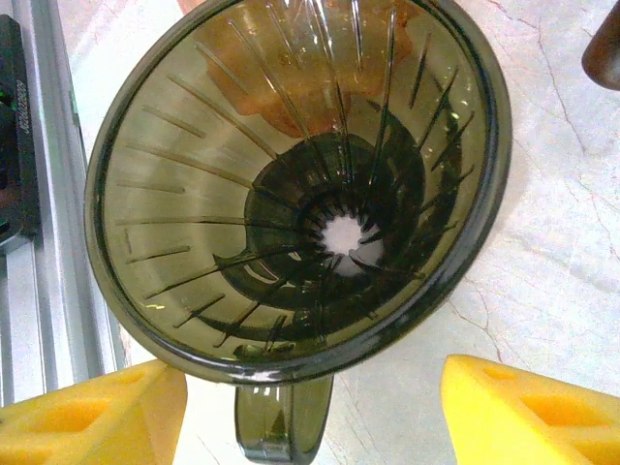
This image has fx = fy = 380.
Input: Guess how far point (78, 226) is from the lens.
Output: Its depth is about 0.224 m.
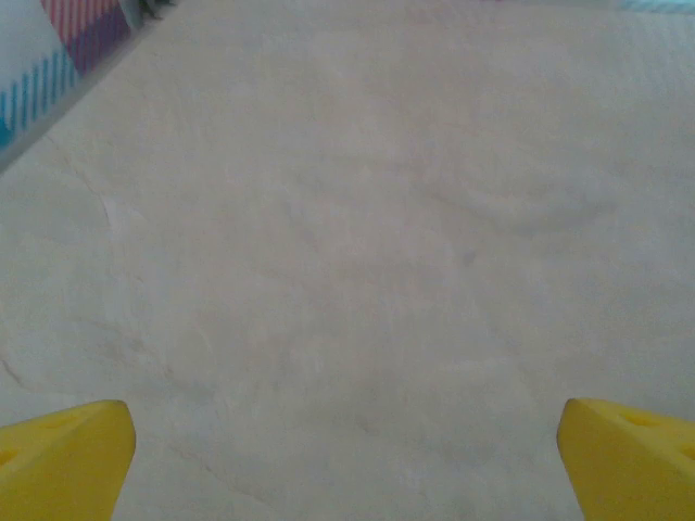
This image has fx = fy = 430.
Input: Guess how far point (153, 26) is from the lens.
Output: Its depth is about 0.345 m.
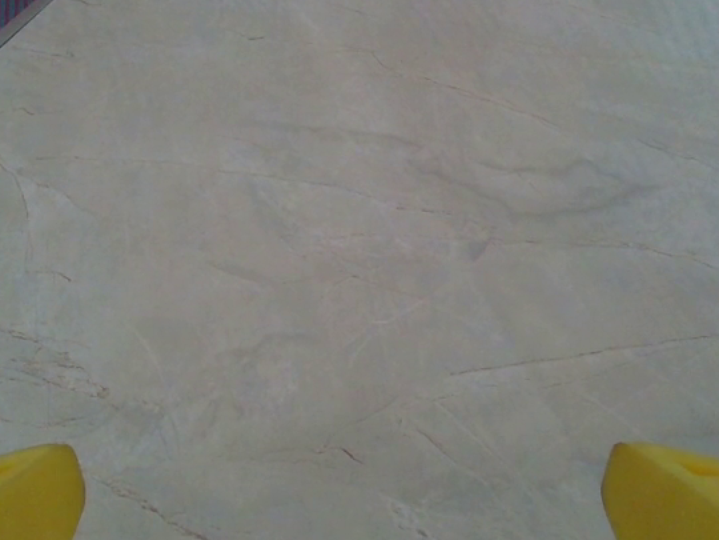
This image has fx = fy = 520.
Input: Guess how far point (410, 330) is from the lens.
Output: Its depth is about 0.172 m.
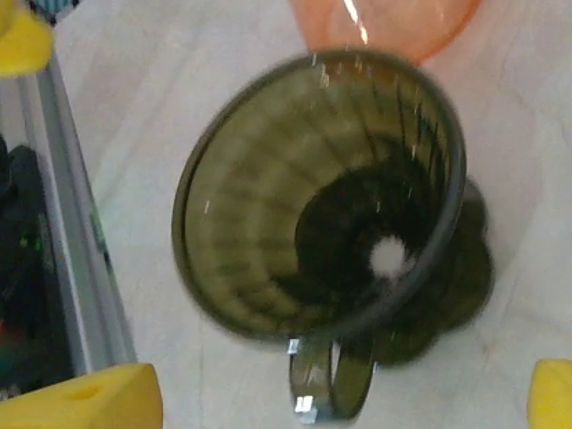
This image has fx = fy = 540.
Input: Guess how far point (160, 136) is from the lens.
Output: Its depth is about 0.354 m.
